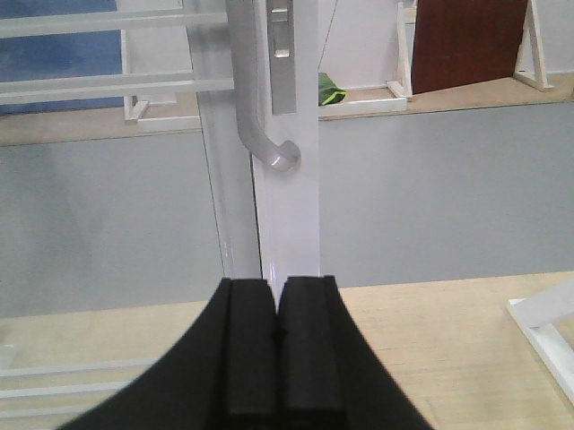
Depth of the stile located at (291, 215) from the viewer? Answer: Approx. 0.545 m.
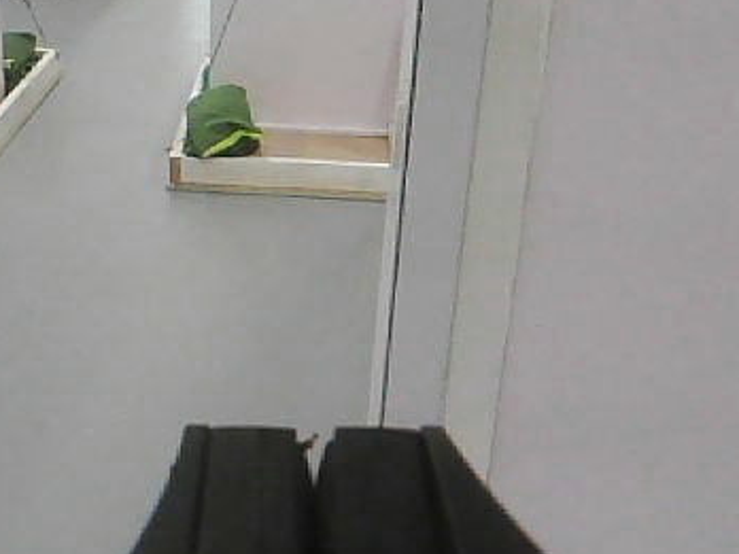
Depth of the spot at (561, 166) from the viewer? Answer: Approx. 0.538 m.
